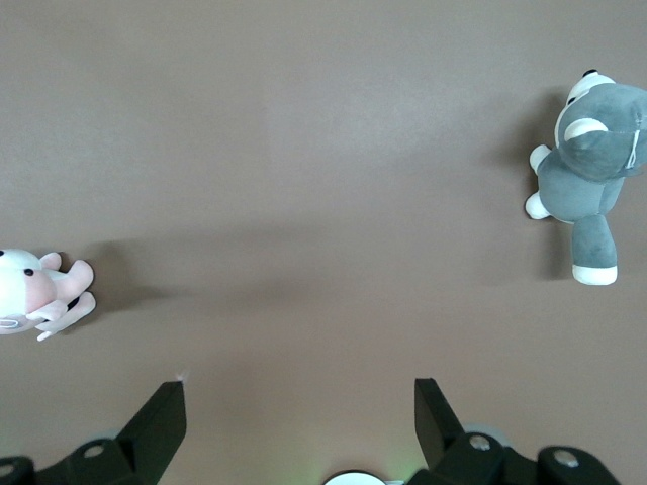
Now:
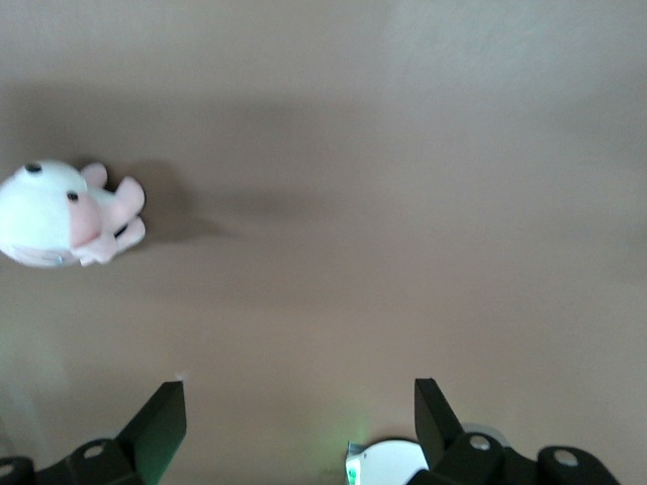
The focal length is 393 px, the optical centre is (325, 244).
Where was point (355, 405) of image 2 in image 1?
[302, 443]
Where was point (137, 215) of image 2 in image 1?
[88, 290]
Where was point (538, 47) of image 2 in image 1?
[371, 121]
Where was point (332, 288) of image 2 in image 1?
[260, 329]
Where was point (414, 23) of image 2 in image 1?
[282, 117]
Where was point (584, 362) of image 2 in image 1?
[485, 360]
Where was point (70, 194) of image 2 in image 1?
[26, 270]
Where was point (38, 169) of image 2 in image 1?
[2, 253]
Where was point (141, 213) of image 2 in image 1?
[90, 288]
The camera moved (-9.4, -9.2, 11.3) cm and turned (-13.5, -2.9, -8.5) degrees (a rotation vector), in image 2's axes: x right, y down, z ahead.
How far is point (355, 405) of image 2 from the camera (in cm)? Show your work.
In image 1: (302, 443)
Lens distortion: small
Corrected for the turn = (302, 443) rotated by (13.5, 2.9, 8.5) degrees = (303, 334)
Shift in y = 334 - 405 = -71 px
Pixels from centre = 334 - 244 = 90 px
Depth = (focal length · move down - pixels from centre · move ahead) / shift = (393 · (-9.2) - 90 · 11.3) / (-71) = (-3615.6 - 1017) / (-71) = -4632.6 / (-71) = 65.2 cm
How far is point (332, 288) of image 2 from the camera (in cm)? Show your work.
In image 1: (260, 329)
Lens distortion: small
Corrected for the turn = (260, 329) rotated by (13.5, 2.9, 8.5) degrees = (277, 226)
Shift in y = 226 - 288 = -62 px
Pixels from centre = 226 - 244 = -18 px
Depth = (focal length · move down - pixels from centre · move ahead) / shift = (393 · (-9.2) - (-18) · 11.3) / (-62) = (-3615.6 - (-203.4)) / (-62) = -3412.2 / (-62) = 55.0 cm
